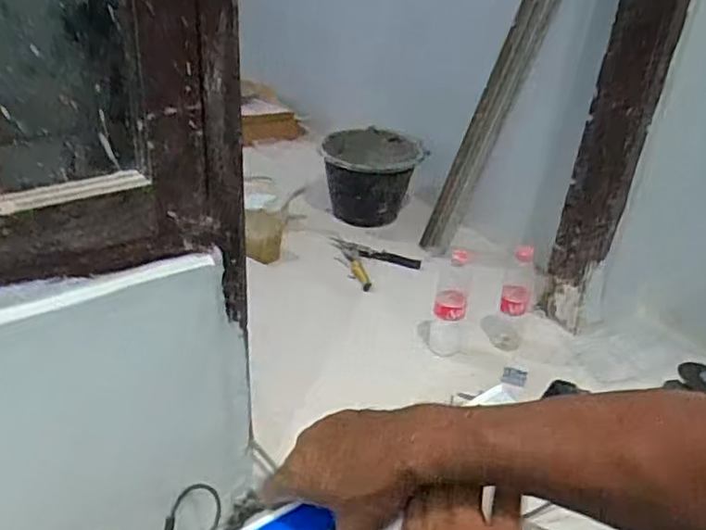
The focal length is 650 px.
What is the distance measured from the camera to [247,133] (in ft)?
6.894

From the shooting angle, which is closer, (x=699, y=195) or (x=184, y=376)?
(x=184, y=376)

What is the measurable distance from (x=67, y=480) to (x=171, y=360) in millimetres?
192

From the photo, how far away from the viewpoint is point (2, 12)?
54.3 cm

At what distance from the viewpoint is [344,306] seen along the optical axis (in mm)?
1450

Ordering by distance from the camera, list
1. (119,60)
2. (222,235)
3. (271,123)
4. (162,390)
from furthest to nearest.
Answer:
1. (271,123)
2. (162,390)
3. (222,235)
4. (119,60)

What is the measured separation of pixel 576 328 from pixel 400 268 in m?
0.425

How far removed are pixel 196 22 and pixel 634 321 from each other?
3.631 ft

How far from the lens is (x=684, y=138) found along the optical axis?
121.7cm

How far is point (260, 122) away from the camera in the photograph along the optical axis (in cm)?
212.1

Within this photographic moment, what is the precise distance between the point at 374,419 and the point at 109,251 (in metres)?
0.344

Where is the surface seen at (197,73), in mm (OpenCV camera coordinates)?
(-149, -184, 630)

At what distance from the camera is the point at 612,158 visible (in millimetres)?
1238

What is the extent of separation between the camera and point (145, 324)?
757 millimetres

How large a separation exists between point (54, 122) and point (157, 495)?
20.53 inches

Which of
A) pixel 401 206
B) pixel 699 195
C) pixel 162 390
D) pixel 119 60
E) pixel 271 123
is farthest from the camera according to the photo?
pixel 271 123

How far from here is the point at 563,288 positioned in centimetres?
136.3

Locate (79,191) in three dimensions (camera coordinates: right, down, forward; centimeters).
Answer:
(-26.2, -7.1, 62.7)

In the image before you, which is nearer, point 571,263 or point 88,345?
point 88,345

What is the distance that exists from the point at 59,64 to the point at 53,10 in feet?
0.148

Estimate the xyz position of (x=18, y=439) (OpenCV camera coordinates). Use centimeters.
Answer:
(-38.0, 19.8, 74.3)

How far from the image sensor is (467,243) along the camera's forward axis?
1.694m

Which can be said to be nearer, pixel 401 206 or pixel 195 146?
pixel 195 146
